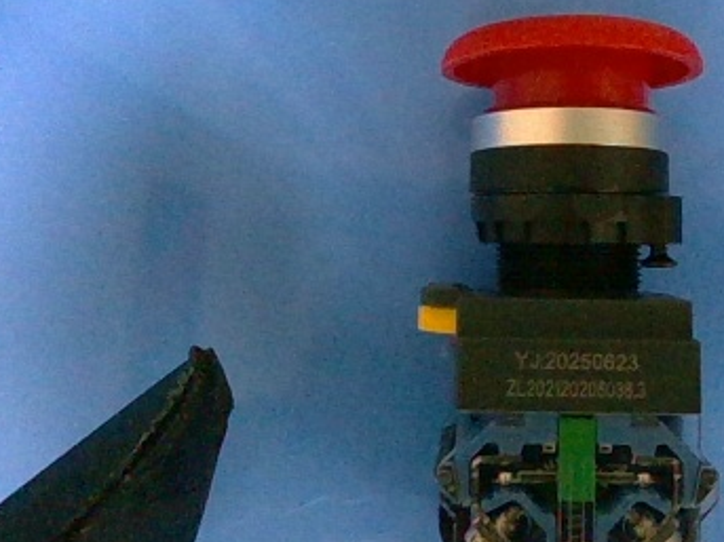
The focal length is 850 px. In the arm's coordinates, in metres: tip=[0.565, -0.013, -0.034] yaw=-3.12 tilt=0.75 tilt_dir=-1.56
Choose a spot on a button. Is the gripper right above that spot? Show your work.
Button: at (575, 304)
Where the gripper would land: (548, 365)
Gap right in the picture ≈ 0.003 m
Gap up in the picture ≈ 0.008 m
Picture right, in the arm's axes = (cos(yaw), sin(yaw)) = (cos(-3.12), sin(-3.12)) = (-1.000, -0.022)
Picture up, in the arm's axes = (-sin(yaw), cos(yaw)) = (0.022, -1.000)
Move = gap right × picture right + gap up × picture up = 0.003 × (-1.000, -0.022) + 0.008 × (0.022, -1.000) = (-0.003, -0.008) m
New position = tip + move = (0.565, -0.013) + (-0.003, -0.008) = (0.562, -0.021) m
Length of the move = √((-0.003)² + (-0.008)²) = 0.009 m
Lined up (within 0.02 m)? 0.009 < 0.02, so yes
